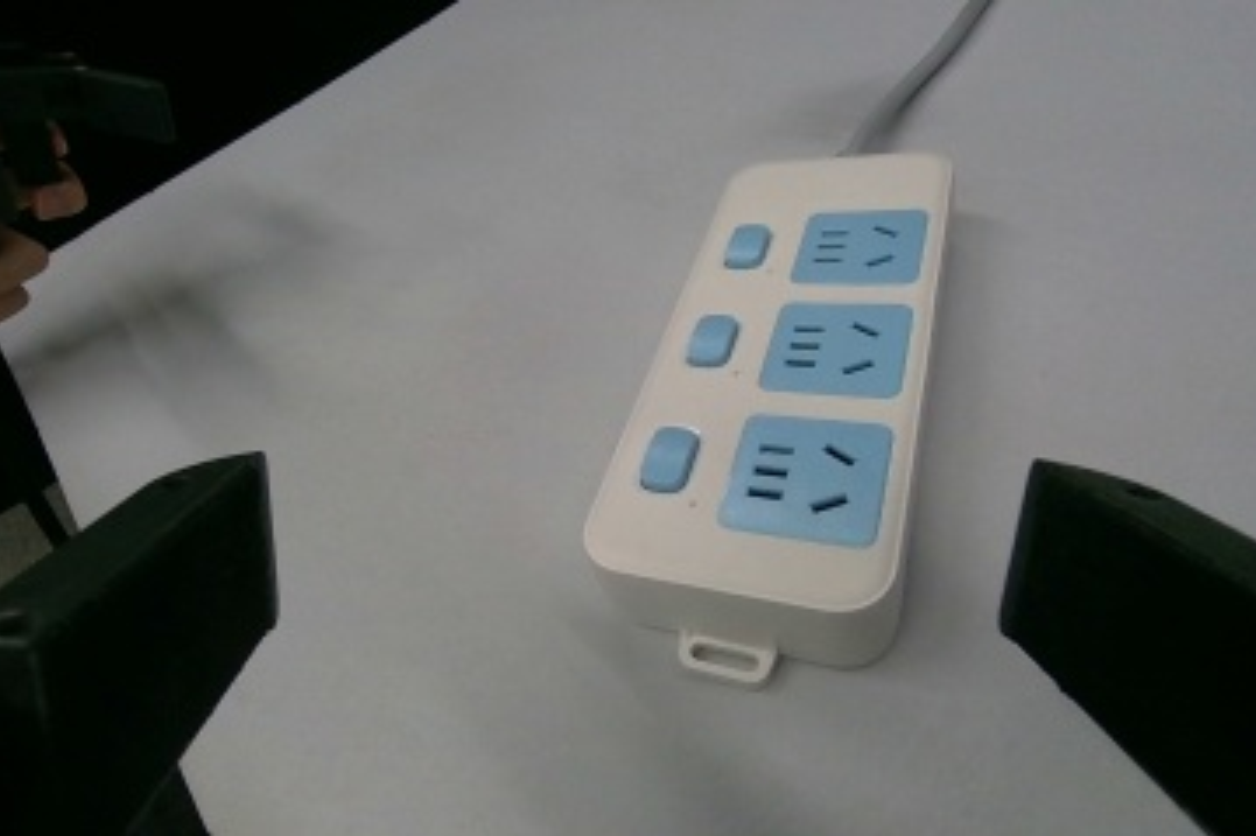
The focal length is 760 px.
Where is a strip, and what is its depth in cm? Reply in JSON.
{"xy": [785, 400], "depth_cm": 18.9}
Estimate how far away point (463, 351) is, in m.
0.295
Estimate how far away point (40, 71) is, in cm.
32.3
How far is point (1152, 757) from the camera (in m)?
0.073
